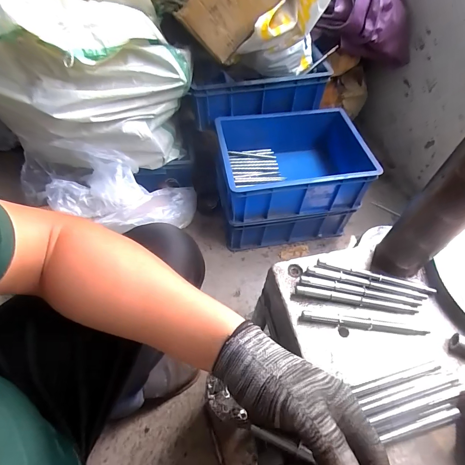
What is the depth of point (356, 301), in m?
0.414
